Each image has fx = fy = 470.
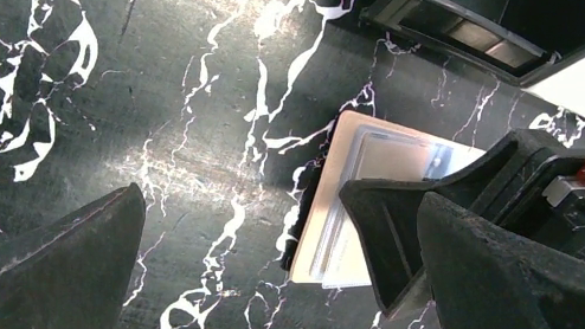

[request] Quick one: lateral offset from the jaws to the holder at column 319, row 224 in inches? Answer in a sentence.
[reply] The off-center distance of the holder at column 319, row 224 from the gripper centerline is 0.8 in right.
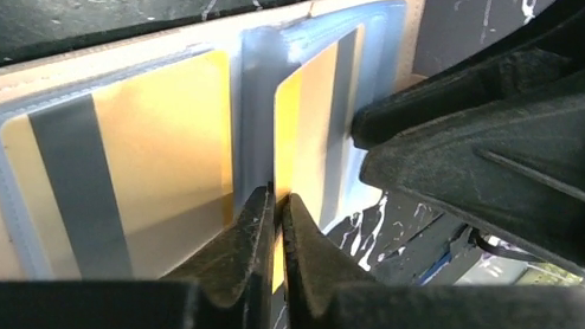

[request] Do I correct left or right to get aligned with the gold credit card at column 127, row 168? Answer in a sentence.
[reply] Measured against the claw, the gold credit card at column 127, row 168 lies left.
